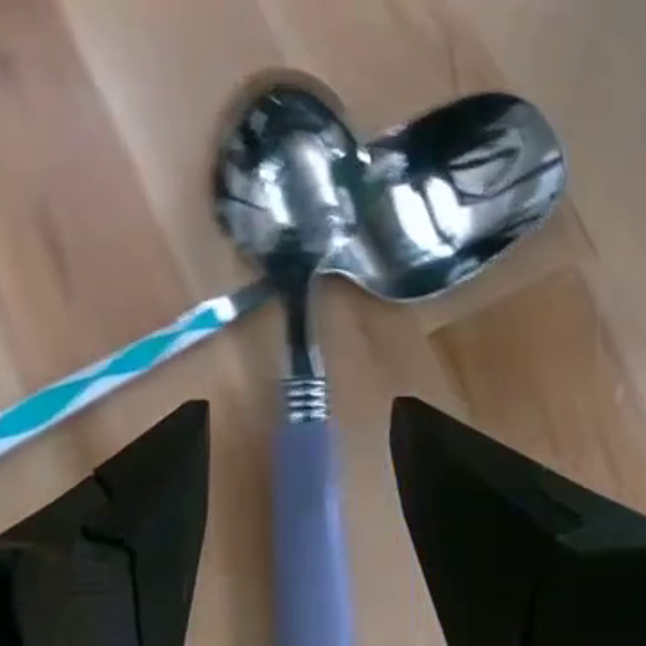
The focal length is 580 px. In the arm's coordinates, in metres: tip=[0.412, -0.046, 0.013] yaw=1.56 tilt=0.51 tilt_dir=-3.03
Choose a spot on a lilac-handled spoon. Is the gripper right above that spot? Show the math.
Lilac-handled spoon: pixel (296, 417)
Spot straight below the gripper: (304, 421)
Error right in the image ≈ -0.002 m
Error up in the image ≈ 0.001 m
Image right, in the arm's axes = (cos(yaw), sin(yaw)) = (cos(1.56), sin(1.56)) = (0.011, 1.000)
Image up, in the arm's axes = (-sin(yaw), cos(yaw)) = (-1.000, 0.011)
Move = error right × image right + error up × image up = -0.002 × (0.011, 1.000) + 0.001 × (-1.000, 0.011) = (-0.001, -0.002) m
New position = tip + move = (0.412, -0.046) + (-0.001, -0.002) = (0.411, -0.048) m
Distance to move = √((-0.001)² + (-0.002)²) = 0.002 m
Lined up (within 0.02 m)? 0.002 < 0.02, so yes
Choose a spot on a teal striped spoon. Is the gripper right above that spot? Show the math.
Teal striped spoon: pixel (26, 417)
Spot straight below the gripper: (304, 421)
Error right in the image ≈ -0.058 m
Error up in the image ≈ 0.000 m
Image right, in the arm's axes = (cos(yaw), sin(yaw)) = (cos(1.56), sin(1.56)) = (0.011, 1.000)
Image up, in the arm's axes = (-sin(yaw), cos(yaw)) = (-1.000, 0.011)
Move = error right × image right + error up × image up = -0.058 × (0.011, 1.000) + 0.000 × (-1.000, 0.011) = (-0.001, -0.058) m
New position = tip + move = (0.412, -0.046) + (-0.001, -0.058) = (0.411, -0.104) m
Distance to move = √((-0.001)² + (-0.058)²) = 0.058 m
Lined up (within 0.02 m)? 0.058 ≥ 0.02, so no
